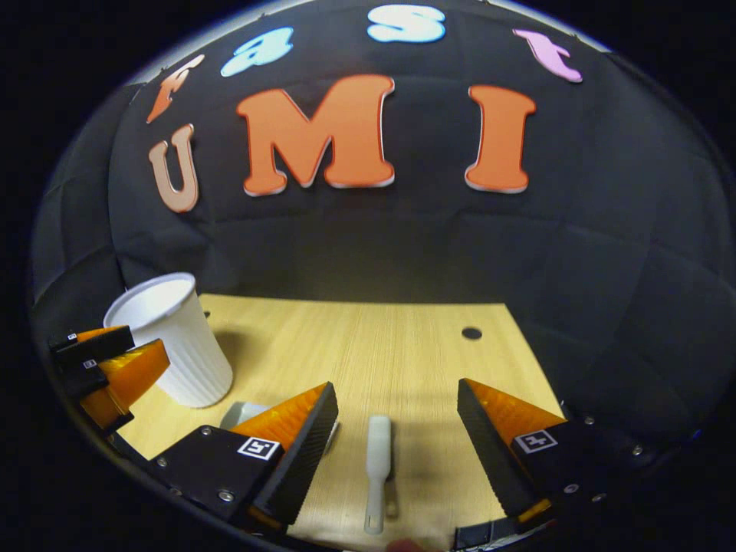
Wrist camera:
The small white broom seen at (377,460) closer than 16 in to the lens? Yes or no?
=> yes
What depth would a depth sensor at the camera report for the spot at (316,284), in inches?
=> That's 24.1 in.
Determine the additional camera distance of the spot at (248,352) over the spot at (279,376). Answer in inches.
=> Around 2.4 in deeper.
how far away is the spot at (441,214) from the camera in this shot
Answer in inches.
=> Around 18.5 in.
Give me the depth of the spot at (311,401). Answer in inches.
=> 4.5 in from the camera.
Is the spot at (431,447) more in the foreground than the spot at (340,299)? Yes or no?
=> yes
How far off is the spot at (340,299) from the small white broom seen at (377,460), in inches?
=> They're about 18.3 in apart.
